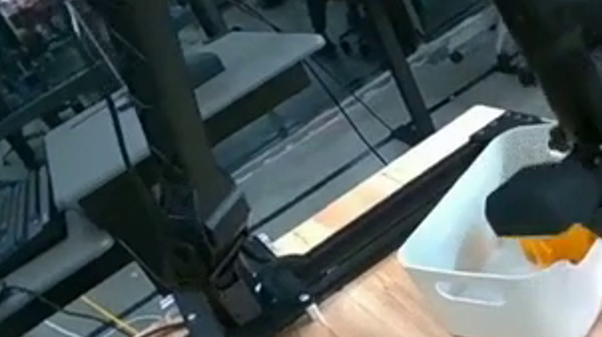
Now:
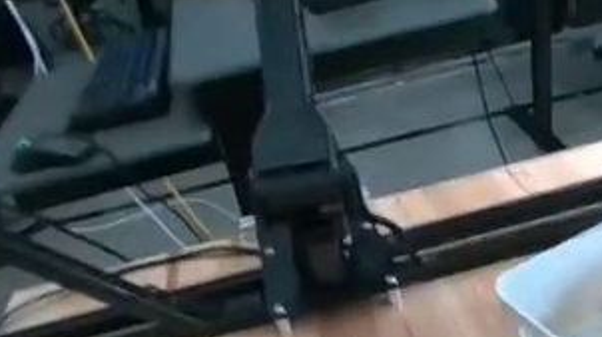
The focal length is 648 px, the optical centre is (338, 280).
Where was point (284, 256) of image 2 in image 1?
[205, 315]
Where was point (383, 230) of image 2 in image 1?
[286, 260]
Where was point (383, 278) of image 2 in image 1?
[298, 298]
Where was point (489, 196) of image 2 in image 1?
[370, 199]
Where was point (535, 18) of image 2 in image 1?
[385, 48]
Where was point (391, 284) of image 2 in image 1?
[306, 301]
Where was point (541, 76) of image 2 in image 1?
[410, 96]
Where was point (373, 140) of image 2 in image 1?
[284, 204]
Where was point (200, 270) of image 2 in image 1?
out of view
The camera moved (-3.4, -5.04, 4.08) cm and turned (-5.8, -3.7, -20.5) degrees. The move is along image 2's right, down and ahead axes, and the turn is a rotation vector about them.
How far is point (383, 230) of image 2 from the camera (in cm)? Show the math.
In image 1: (286, 260)
Lens distortion: small
With the camera's turn undone = (286, 260) rotated by (5.8, 3.7, 20.5) degrees = (349, 186)
Shift in y = 186 − 230 = -44 px
Pixels from centre = 186 − 280 = -94 px
Depth = (focal length × move down − pixels from centre × move ahead) / shift = (648 × (-5.04) − (-94) × 4.08) / (-44) = (-3265.92 − (-383.52)) / (-44) = -2882.4 / (-44) = 65.5 cm
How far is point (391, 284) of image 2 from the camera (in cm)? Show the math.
In image 1: (306, 301)
Lens distortion: small
With the camera's turn undone = (306, 301) rotated by (5.8, 3.7, 20.5) degrees = (353, 232)
Shift in y = 232 − 284 = -52 px
Pixels from centre = 232 − 280 = -48 px
Depth = (focal length × move down − pixels from centre × move ahead) / shift = (648 × (-5.04) − (-48) × 4.08) / (-52) = (-3265.92 − (-195.84)) / (-52) = -3070.08 / (-52) = 59.0 cm
